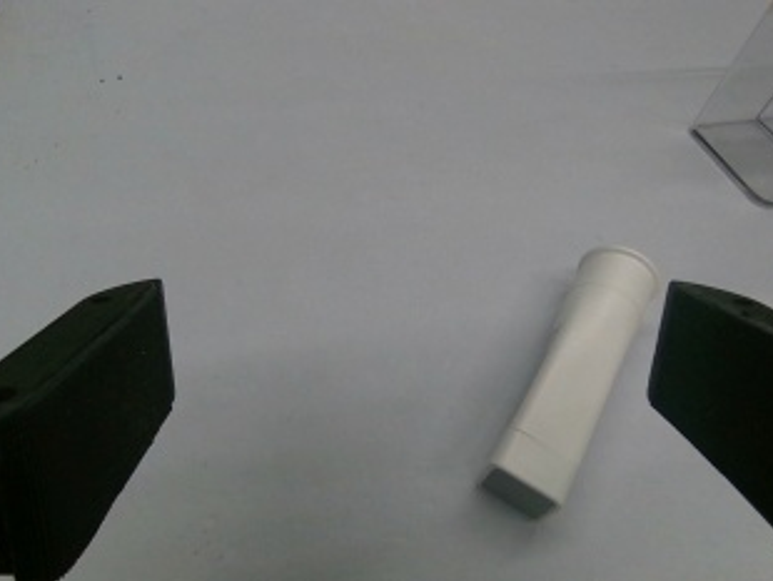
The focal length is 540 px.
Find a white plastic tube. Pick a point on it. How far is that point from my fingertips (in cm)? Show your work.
Where the fingertips would meet: pixel (425, 309), depth ~ 11.2 cm
White plastic tube: pixel (537, 460), depth ~ 14.0 cm
Ahead = object depth - fingertip depth = 14.0 - 11.2 = 2.8 cm
Right of the fingertips ~ 3.2 cm
Down from the fingertips ~ 4.0 cm
Straight-line distance = sqrt(ahead**2 + right**2 + down**2) = sqrt(2.8**2 + 3.2**2 + 4.0**2) = 5.8 cm
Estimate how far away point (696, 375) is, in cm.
9.0
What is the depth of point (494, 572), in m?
0.141
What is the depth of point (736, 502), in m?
0.158
